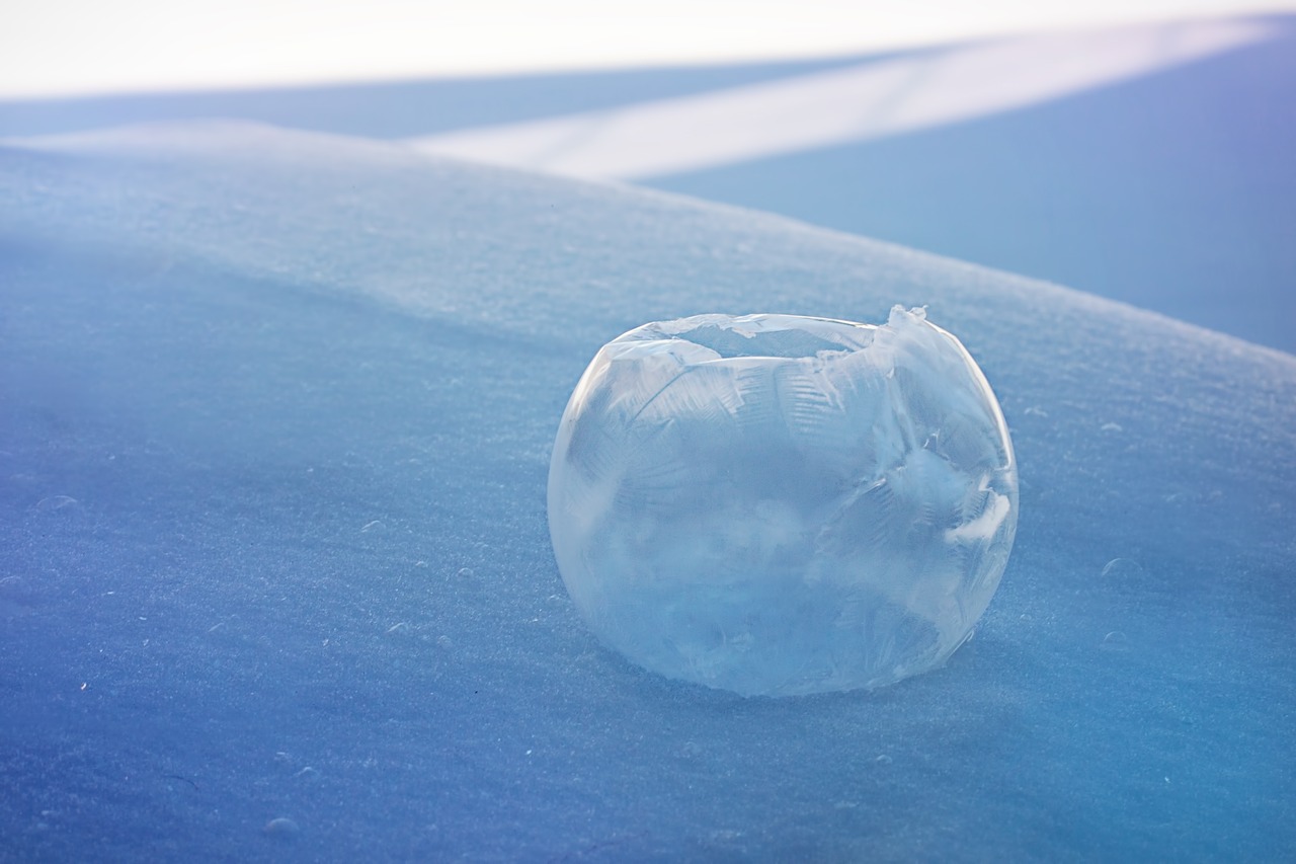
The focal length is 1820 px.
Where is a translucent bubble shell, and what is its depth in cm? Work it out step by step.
Location: (782, 501)
Endpoints: (549, 501), (1015, 497)
Span in the image = sqrt((1015 - 549)^2 + (501 - 497)^2) = 466 px
Actual span ≈ 5.5 cm
Depth = focal length * actual span / span in the image = 1820 * 5.5 / 466 = 21.5 cm
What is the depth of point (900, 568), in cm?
21.3
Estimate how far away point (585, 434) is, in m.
0.220
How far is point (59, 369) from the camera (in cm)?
30.4
